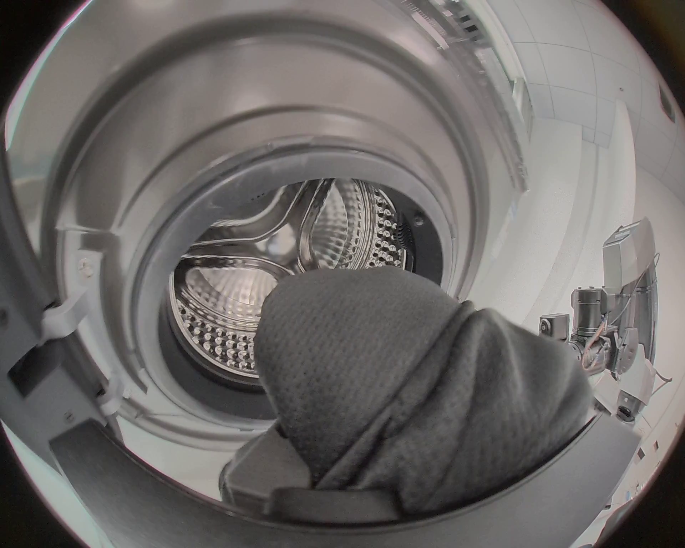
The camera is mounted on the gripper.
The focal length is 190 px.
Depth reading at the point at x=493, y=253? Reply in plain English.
The distance from the camera to the point at x=493, y=253 comes out to 255 mm.
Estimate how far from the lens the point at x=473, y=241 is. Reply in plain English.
The camera is separated from the point at x=473, y=241 by 205 mm.
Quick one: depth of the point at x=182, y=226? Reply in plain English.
The point at x=182, y=226 has a depth from the camera of 66 mm.
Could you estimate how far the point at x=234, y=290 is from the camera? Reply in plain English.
The point at x=234, y=290 sits 380 mm from the camera.
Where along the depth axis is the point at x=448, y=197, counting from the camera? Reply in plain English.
The camera sees the point at x=448, y=197 at a depth of 150 mm.
